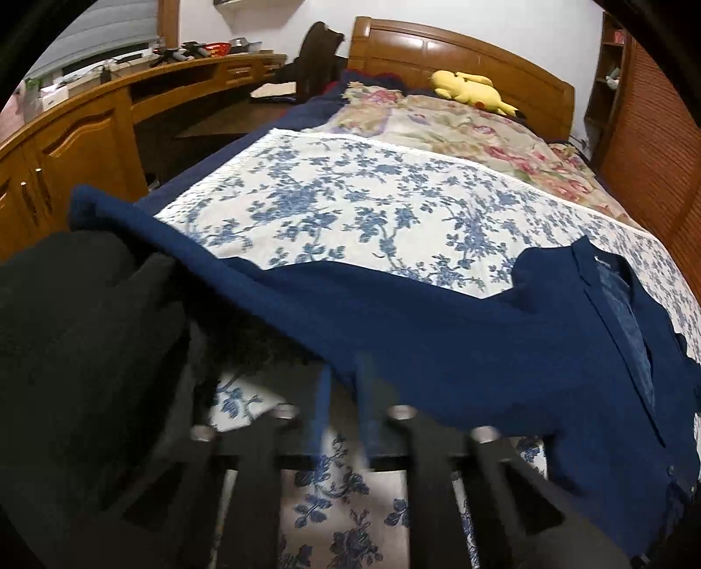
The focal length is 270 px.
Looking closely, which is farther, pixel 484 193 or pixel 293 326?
pixel 484 193

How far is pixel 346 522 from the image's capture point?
0.106 metres

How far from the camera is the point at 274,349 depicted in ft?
0.566

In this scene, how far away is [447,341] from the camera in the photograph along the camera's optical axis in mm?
165

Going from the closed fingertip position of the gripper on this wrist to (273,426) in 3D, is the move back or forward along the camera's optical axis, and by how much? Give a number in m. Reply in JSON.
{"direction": "back", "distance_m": 0.061}

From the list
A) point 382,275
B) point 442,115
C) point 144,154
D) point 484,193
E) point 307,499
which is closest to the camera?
point 307,499

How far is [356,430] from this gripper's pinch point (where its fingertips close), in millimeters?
47

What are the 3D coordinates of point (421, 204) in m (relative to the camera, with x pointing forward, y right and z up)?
(0.310, 0.095, 0.111)

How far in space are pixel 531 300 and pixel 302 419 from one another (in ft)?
0.741

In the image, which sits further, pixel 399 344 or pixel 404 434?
pixel 399 344

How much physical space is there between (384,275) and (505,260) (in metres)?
0.161

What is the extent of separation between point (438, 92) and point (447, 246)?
50.17 inches

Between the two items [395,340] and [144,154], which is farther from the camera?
[144,154]

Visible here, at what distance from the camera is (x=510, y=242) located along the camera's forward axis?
287 mm

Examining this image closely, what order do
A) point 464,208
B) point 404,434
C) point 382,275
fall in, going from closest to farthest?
point 404,434 → point 382,275 → point 464,208

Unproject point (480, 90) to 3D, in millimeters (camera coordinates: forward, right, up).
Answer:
(950, 701, 1041)

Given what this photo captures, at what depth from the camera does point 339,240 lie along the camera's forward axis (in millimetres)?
253

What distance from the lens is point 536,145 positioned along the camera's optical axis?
85.6 cm

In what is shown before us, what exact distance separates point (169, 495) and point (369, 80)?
1.489m

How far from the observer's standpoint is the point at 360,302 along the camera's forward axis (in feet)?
0.612

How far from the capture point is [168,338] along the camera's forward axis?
101 millimetres

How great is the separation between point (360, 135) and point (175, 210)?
1.387ft

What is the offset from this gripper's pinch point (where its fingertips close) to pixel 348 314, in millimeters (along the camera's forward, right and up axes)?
(48, 4, 22)

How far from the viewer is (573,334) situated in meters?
0.166

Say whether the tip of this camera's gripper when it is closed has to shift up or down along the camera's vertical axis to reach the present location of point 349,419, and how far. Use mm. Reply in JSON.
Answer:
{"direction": "down", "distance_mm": 39}

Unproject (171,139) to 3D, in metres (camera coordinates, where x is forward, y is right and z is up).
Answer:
(0.736, -0.639, 0.579)

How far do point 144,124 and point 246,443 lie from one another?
3.279 ft
